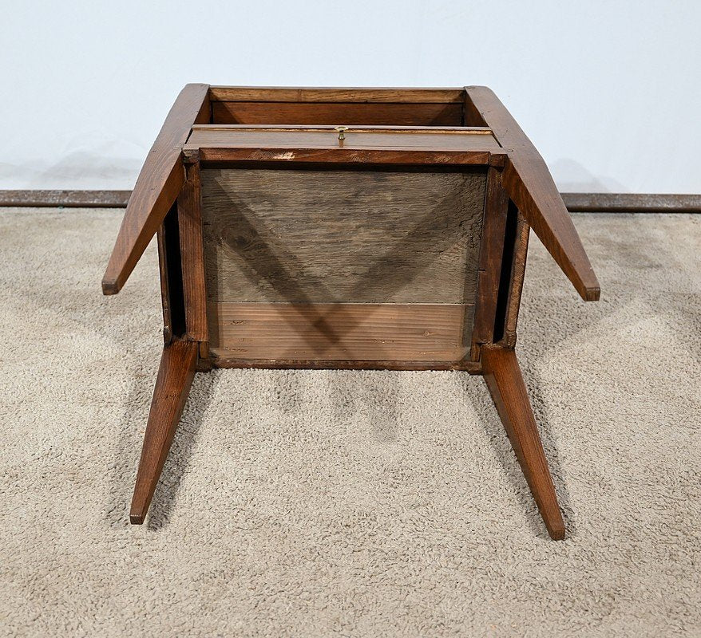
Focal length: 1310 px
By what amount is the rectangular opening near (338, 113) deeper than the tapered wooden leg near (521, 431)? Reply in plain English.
Looks like 0.25 metres.
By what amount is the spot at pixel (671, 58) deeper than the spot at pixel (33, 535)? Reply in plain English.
Looks like 0.90 metres.
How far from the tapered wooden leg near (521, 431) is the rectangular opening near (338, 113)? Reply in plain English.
Looks like 0.54 metres.
